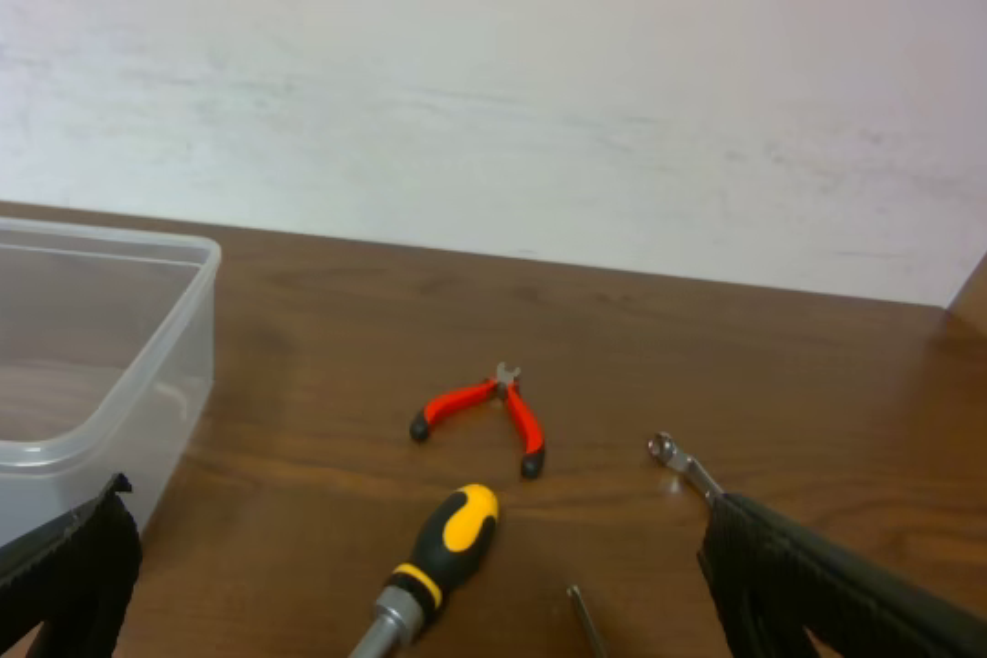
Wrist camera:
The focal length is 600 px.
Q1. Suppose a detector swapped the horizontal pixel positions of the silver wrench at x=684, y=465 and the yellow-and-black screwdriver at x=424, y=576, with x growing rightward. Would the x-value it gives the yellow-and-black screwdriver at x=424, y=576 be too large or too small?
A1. too large

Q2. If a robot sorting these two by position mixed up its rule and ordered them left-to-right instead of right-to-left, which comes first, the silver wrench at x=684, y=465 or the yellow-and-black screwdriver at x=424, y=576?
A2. the yellow-and-black screwdriver

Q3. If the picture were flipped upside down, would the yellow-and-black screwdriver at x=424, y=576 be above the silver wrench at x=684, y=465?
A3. yes

